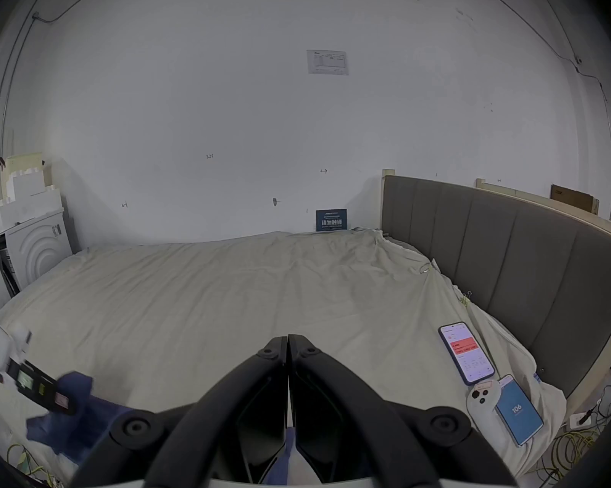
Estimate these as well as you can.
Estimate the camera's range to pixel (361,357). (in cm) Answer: Around 38.4cm.
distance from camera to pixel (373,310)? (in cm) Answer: Around 50.9cm.
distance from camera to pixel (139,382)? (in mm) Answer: Around 285mm.
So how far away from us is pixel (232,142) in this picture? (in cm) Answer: Around 102.2cm.
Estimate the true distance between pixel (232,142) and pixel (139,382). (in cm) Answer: Around 110.4cm.
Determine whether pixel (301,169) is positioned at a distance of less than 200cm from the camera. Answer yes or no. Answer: Yes.
